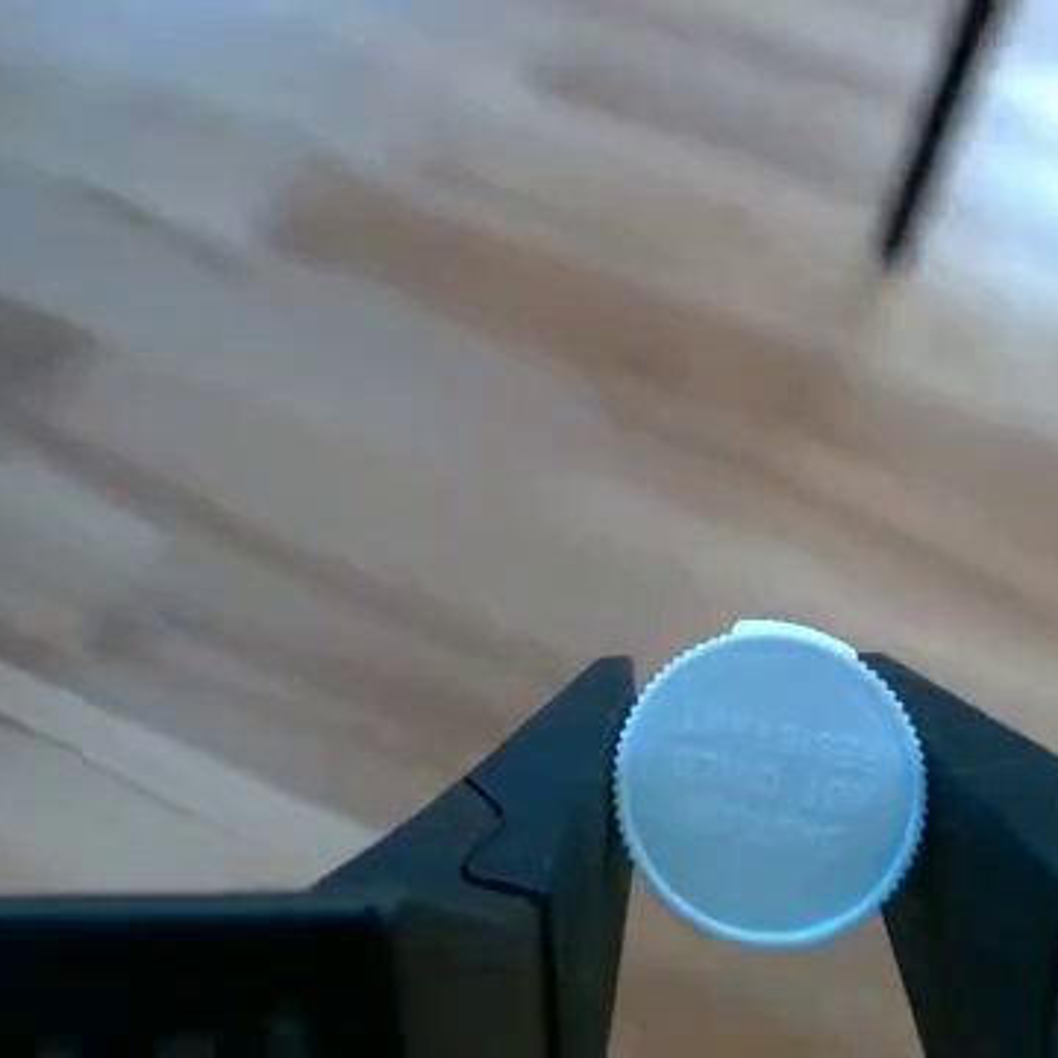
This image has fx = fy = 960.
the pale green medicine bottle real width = 26 mm
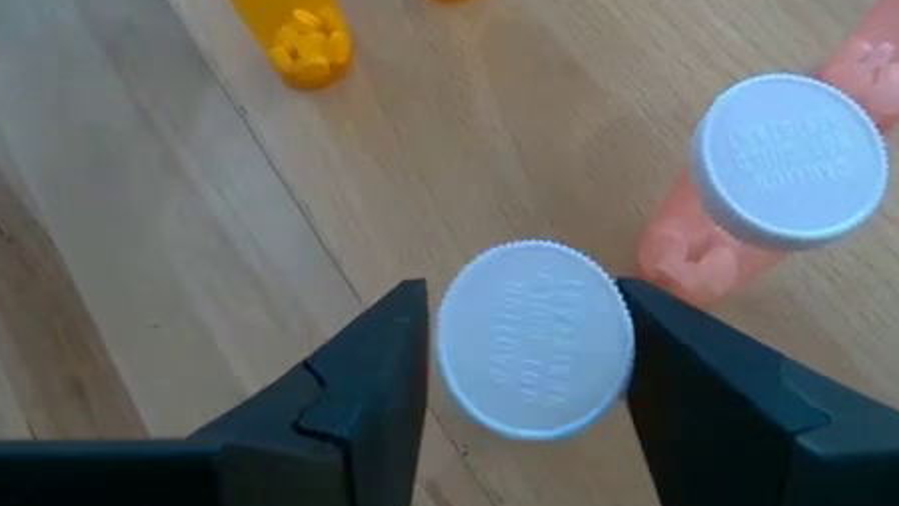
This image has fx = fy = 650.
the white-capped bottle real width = 26 mm
